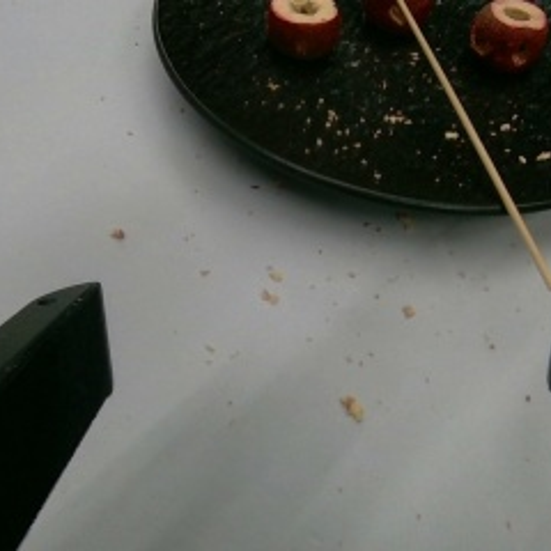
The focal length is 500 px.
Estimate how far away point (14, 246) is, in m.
0.16
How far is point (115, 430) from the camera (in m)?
0.13
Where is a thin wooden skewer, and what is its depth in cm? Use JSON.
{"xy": [490, 166], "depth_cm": 15.6}
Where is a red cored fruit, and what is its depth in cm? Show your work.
Position in the image: (292, 37)
Edge pixels: (267, 29), (340, 29)
Size in pixels = 340 - 267 = 73 px
True size: about 2.9 cm
Distance = focal length * true size / size in pixels = 500 * 2.9 / 73 = 19.9 cm
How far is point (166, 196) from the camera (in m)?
0.17
